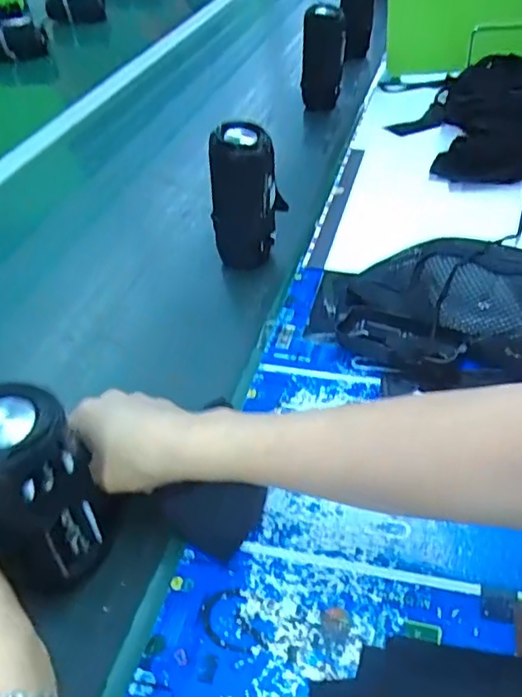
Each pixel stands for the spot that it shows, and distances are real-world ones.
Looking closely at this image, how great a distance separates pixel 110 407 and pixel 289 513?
14.4 cm

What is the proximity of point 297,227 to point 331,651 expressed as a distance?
59.8 centimetres

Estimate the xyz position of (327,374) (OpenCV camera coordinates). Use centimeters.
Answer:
(5.8, 2.3, 52.7)

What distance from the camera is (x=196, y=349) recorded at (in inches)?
23.66

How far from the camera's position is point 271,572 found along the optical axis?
1.280 feet

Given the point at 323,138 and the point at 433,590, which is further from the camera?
the point at 323,138

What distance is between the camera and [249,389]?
529 mm

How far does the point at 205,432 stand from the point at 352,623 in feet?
0.478

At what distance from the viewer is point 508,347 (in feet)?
1.619

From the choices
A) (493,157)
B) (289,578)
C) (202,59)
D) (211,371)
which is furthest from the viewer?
(202,59)

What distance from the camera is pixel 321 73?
0.936 meters

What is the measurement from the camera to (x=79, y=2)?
4.624 feet

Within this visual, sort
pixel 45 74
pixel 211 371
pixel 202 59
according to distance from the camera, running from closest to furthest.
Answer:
pixel 211 371
pixel 202 59
pixel 45 74

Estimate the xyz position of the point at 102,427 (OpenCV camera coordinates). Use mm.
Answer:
(-104, 51, 397)

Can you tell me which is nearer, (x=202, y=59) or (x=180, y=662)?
(x=180, y=662)

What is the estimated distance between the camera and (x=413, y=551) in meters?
0.394

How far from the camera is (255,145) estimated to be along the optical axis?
591 millimetres

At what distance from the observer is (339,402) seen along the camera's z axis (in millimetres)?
507

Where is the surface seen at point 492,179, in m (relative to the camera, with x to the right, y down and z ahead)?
(0.290, -0.212, 0.767)

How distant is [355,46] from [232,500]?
972mm

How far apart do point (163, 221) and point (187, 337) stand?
223 millimetres

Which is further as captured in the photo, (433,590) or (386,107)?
(386,107)

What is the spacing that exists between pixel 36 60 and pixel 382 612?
4.361 feet
